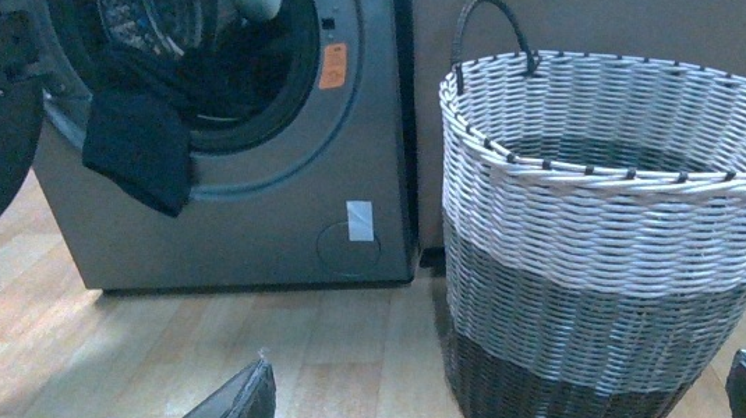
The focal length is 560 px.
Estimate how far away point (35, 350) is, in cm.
92.7
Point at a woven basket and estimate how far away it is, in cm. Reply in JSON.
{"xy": [618, 213], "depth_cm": 49.5}
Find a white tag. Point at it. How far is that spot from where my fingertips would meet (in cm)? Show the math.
Where the fingertips would meet: at (484, 369), depth ≈ 10.0 cm
White tag: at (361, 231), depth ≈ 93.9 cm
Ahead = object depth − fingertip depth = 93.9 − 10.0 = 83.9 cm
Right of the fingertips ≈ -14.2 cm
Down from the fingertips ≈ -4.5 cm
Distance = √(ahead² + right² + down²) = √(83.9² + (-14.2)² + (-4.5)²) = 85.2 cm
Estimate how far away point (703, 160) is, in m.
0.755
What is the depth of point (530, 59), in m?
0.768
